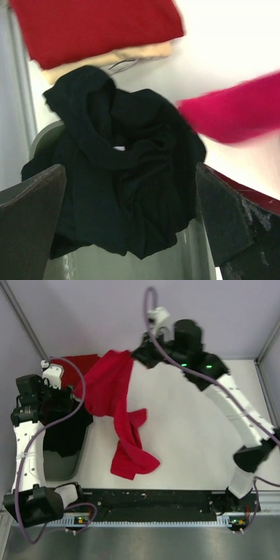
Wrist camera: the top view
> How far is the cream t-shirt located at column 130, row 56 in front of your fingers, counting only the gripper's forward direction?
25.4 centimeters.
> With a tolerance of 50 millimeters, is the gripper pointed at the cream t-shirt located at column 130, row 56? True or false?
False.
